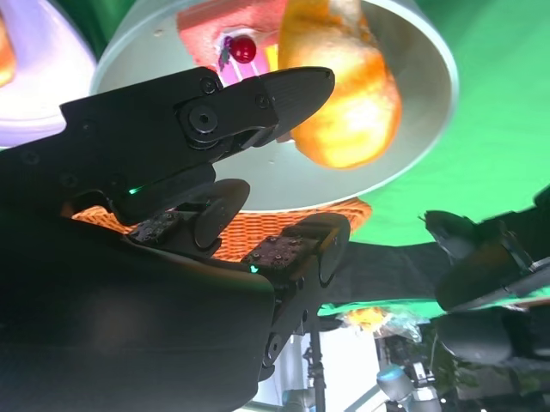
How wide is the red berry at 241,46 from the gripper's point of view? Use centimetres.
approximately 1.3 cm

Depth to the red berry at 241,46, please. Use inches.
approximately 6.8 in

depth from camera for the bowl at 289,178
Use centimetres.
approximately 30.4 cm

